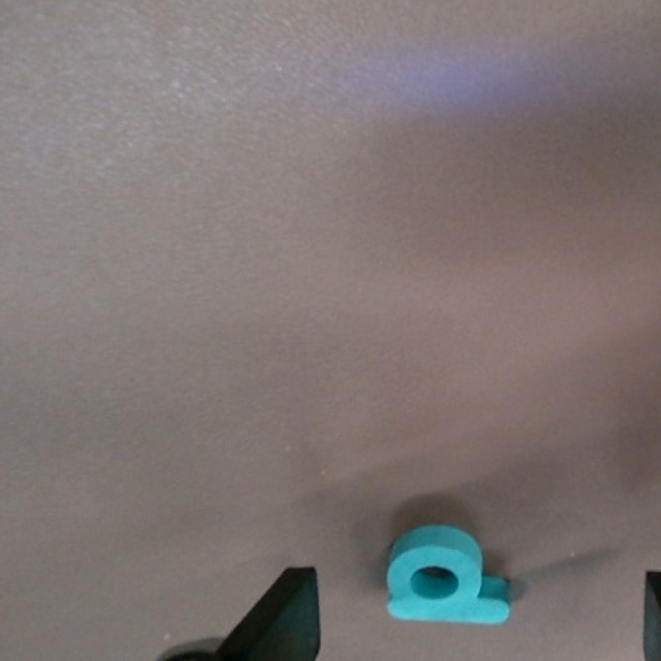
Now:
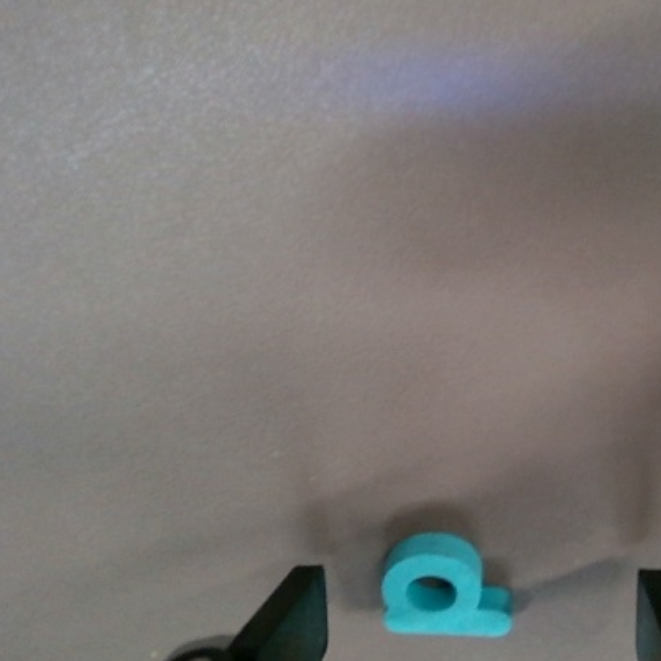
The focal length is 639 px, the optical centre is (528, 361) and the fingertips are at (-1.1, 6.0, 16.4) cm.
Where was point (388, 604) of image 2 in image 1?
[393, 592]
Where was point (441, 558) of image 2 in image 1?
[444, 549]
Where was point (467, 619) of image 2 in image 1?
[468, 606]
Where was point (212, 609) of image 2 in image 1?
[215, 593]
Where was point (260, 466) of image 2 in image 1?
[273, 460]
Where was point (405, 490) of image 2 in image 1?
[410, 483]
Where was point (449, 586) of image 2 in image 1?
[450, 575]
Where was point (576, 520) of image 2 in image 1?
[572, 513]
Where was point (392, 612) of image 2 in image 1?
[395, 600]
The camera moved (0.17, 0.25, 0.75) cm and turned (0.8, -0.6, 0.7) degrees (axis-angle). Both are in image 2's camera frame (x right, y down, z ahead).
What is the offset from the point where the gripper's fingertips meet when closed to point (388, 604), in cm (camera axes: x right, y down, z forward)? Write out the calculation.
Same point in image 1: (393, 592)
Lens distortion: small
With the camera's turn undone = (393, 592) rotated by (-0.8, 0.6, -0.7) degrees = (402, 603)
Disparity in x = 402 - 388 = 14 px
Pixels from centre = 402 - 528 = -126 px
Depth = (focal length * move right - pixels from centre * move ahead) / disparity = (639 * 0.17 - (-126) * 0.75) / 14 = (108.63 - (-94.5)) / 14 = 203.13 / 14 = 14.5 cm
Right of the camera = (x - centre x) * depth / focal length = (388 - 528) * 14.5 / 639 = -3.2 cm
Down from the camera = (y - centre y) * depth / focal length = (604 - 361) * 14.5 / 639 = 5.5 cm
From the fingertips = (right, down, depth) - fingertips = (-3.2, 5.5, 14.5) - (-1.1, 6.0, 16.4) = (-2.1, -0.5, -1.9) cm
If I closed now, would that point be between the fingertips? maybe
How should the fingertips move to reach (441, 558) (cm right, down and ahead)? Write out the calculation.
Same point in image 1: (444, 549)
Lens distortion: small
With the camera's turn undone = (444, 549) rotated by (-0.8, 0.6, -0.7) degrees = (453, 559)
Disparity in x = 453 - 441 = 12 px
Pixels from centre = 453 - 528 = -75 px
Depth = (focal length * move right - pixels from centre * move ahead) / disparity = (639 * 0.17 - (-75) * 0.75) / 12 = (108.63 - (-56.25)) / 12 = 164.88 / 12 = 13.7 cm
Right of the camera = (x - centre x) * depth / focal length = (441 - 528) * 13.7 / 639 = -1.9 cm
Down from the camera = (y - centre y) * depth / focal length = (558 - 361) * 13.7 / 639 = 4.2 cm
From the fingertips = (right, down, depth) - fingertips = (-1.9, 4.2, 13.7) - (-1.1, 6.0, 16.4) = (-0.8, -1.8, -2.7) cm
If I closed now, would that point be between the fingertips? no
